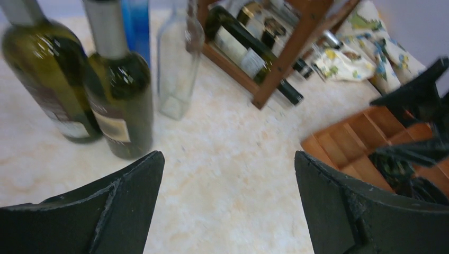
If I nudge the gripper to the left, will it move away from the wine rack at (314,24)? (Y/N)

Y

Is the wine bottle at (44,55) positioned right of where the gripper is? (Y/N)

N

